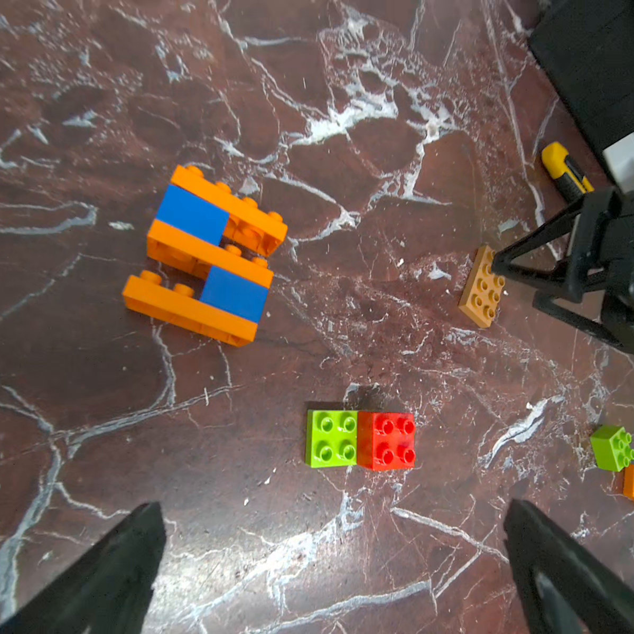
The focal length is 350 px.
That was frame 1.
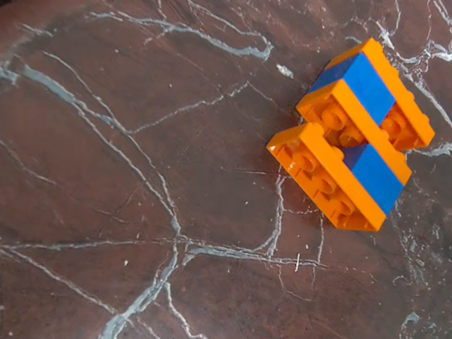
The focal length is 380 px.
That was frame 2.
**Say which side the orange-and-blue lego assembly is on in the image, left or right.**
Right

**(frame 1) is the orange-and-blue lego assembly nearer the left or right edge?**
Left

